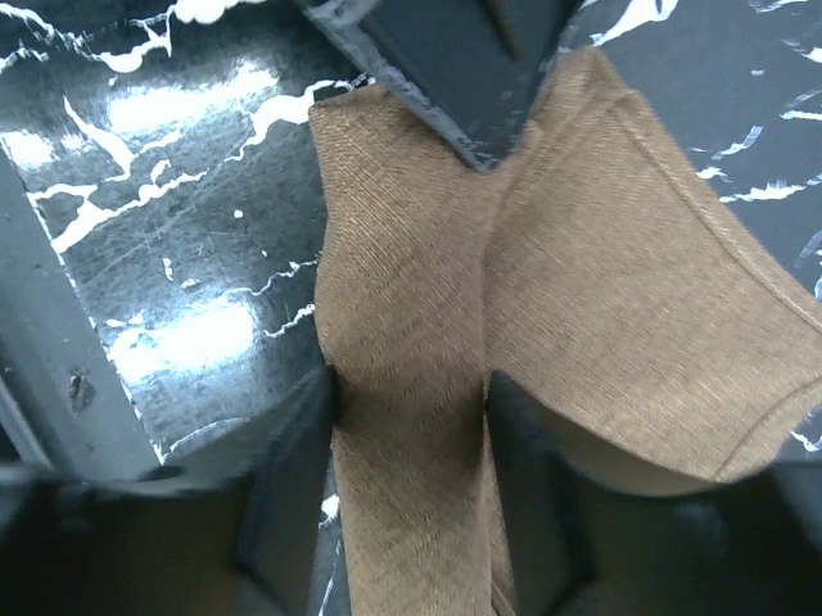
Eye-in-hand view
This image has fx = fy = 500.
Relative to the jaws, the side-to-side position of the brown napkin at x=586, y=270 is 6 cm right.
The forward offset of the brown napkin from the gripper's fingertips along the gripper's pointing direction is 4 cm.
